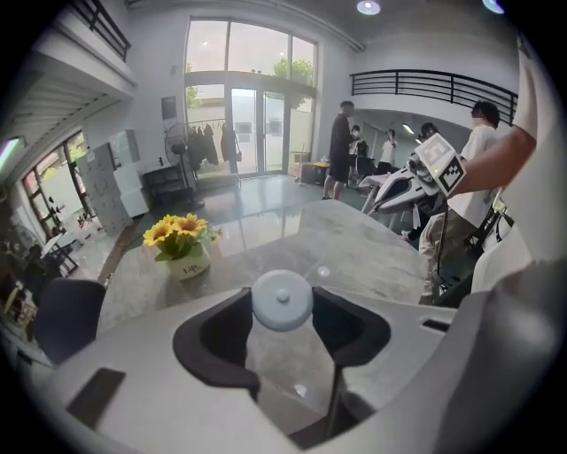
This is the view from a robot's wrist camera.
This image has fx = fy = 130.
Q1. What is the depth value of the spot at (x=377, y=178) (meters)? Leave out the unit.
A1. 1.472

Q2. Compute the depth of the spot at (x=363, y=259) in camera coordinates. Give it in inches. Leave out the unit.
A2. 16.6

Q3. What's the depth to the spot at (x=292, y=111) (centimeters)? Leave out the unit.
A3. 324.0

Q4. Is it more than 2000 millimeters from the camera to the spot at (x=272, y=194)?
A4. yes

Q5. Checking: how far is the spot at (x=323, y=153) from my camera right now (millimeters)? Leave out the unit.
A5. 4183

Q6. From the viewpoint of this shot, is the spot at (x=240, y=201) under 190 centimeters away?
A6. no

